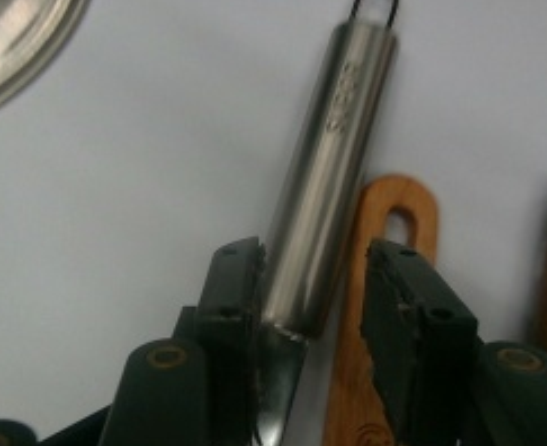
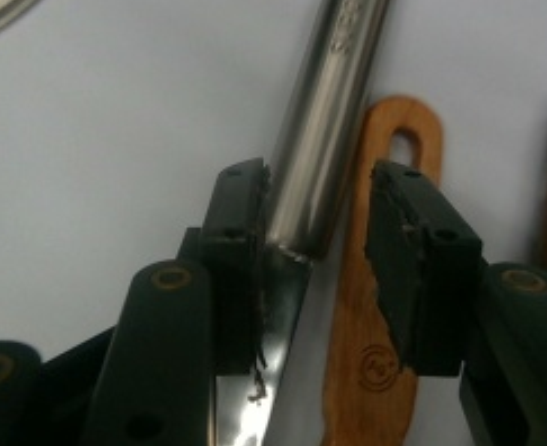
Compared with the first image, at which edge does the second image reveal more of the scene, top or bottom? Bottom.
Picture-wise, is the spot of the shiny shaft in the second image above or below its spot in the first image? Above.
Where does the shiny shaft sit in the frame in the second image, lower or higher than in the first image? Higher.
